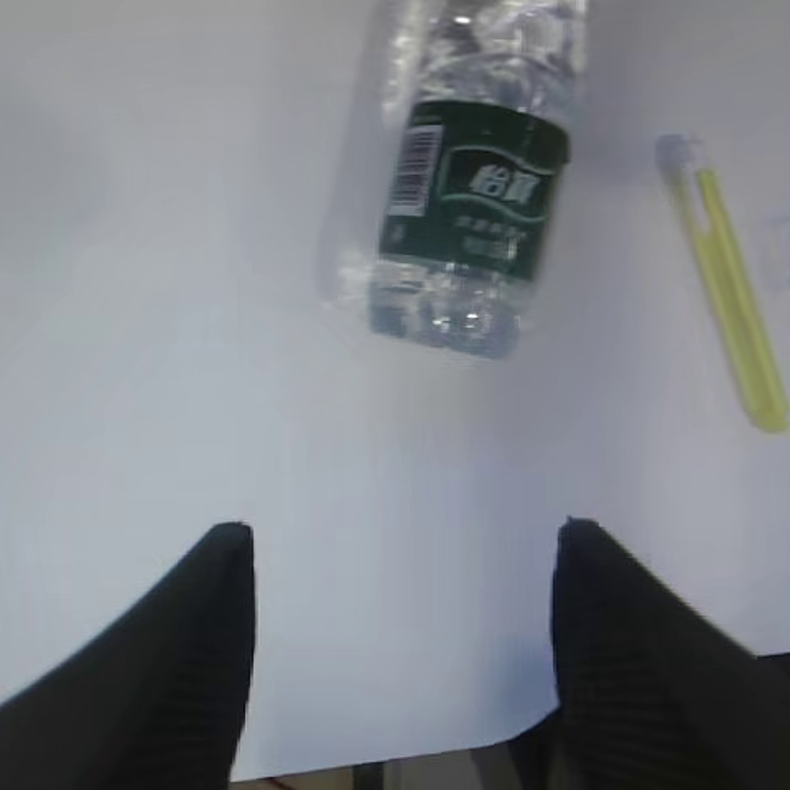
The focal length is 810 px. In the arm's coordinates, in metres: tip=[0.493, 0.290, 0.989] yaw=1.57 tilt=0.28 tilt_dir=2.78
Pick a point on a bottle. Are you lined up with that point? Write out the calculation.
Bottle: at (481, 160)
Where the gripper would land: (343, 390)
Offset right in the picture ~ 0.045 m
Offset up in the picture ~ 0.085 m
Picture right, in the arm's axes = (cos(yaw), sin(yaw)) = (cos(1.57), sin(1.57)) = (0.001, 1.000)
Picture up, in the arm's axes = (-sin(yaw), cos(yaw)) = (-1.000, 0.001)
Move = offset right * picture right + offset up * picture up = 0.045 * (0.001, 1.000) + 0.085 * (-1.000, 0.001) = (-0.085, 0.045) m
Target = tip + move = (0.493, 0.290) + (-0.085, 0.045) = (0.408, 0.335) m
Distance to move = sqrt((-0.085)**2 + 0.045**2) = 0.096 m
Lined up (within 0.02 m)? 0.096 >= 0.02, so no
